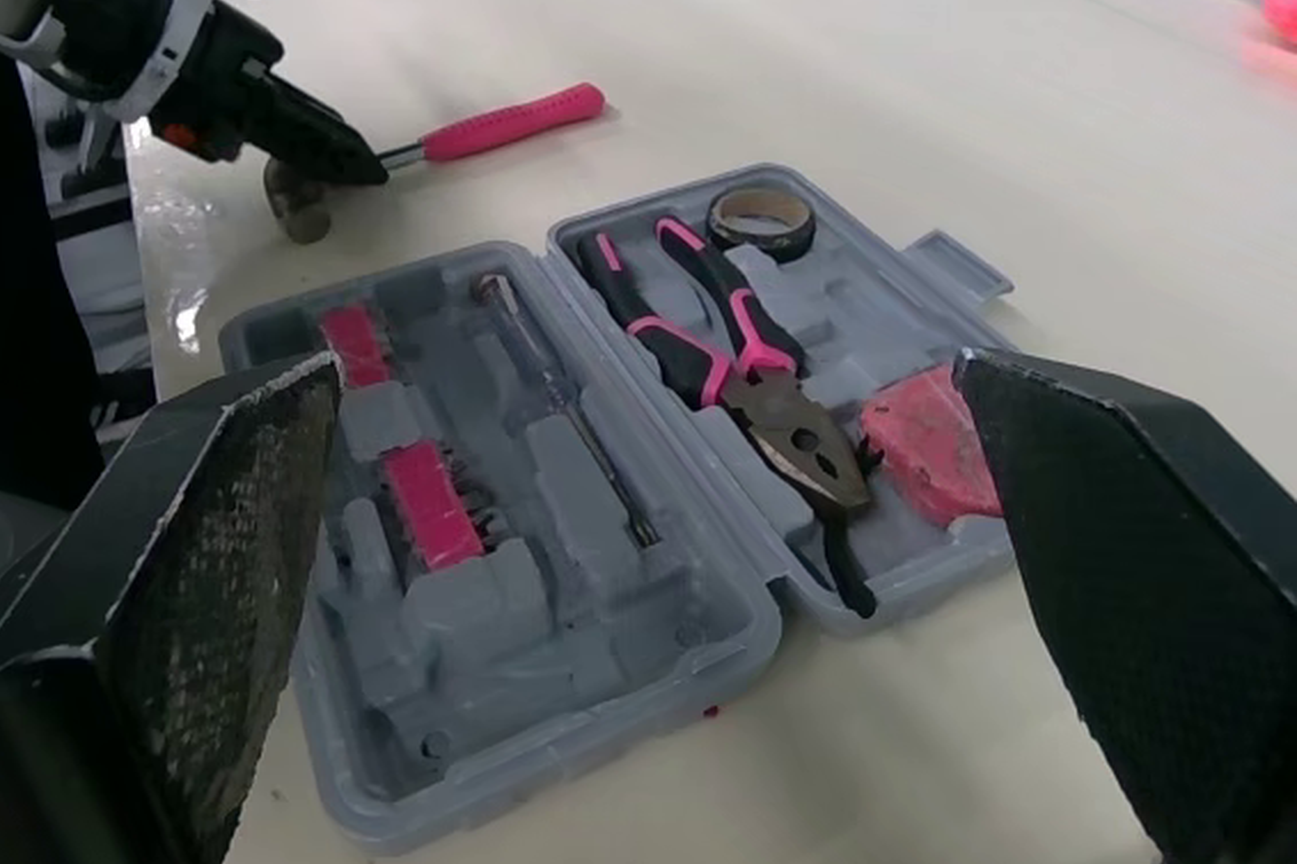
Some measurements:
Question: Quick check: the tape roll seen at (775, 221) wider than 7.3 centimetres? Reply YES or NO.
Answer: NO.

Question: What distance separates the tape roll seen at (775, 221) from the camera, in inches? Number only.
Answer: 14.3

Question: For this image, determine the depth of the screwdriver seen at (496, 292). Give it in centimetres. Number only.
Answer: 34.2

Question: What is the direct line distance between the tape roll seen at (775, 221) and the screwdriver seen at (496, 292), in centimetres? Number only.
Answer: 11.7

